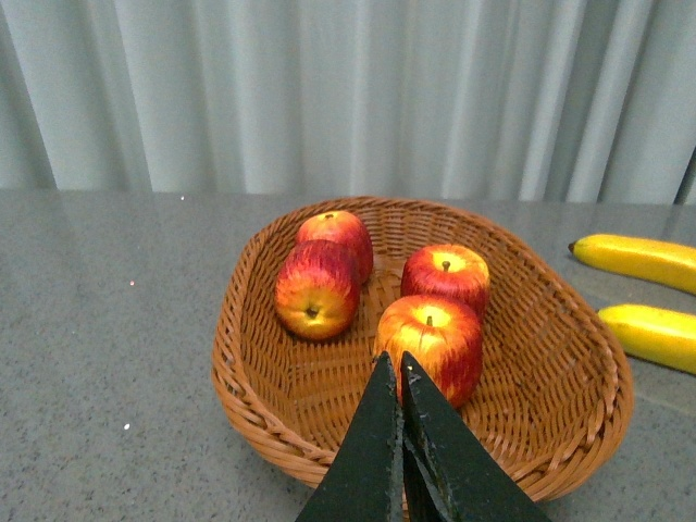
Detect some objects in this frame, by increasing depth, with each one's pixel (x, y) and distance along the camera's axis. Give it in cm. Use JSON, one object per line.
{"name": "red apple", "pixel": [444, 334], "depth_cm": 24.0}
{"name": "brown wicker basket", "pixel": [552, 401], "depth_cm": 26.2}
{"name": "red apple", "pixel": [317, 297], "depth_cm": 30.6}
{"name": "red apple", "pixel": [456, 271], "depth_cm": 31.6}
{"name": "yellow banana", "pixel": [667, 337], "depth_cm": 32.0}
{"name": "red apple", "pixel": [345, 227], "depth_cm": 36.5}
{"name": "yellow banana", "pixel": [671, 264], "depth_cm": 42.6}

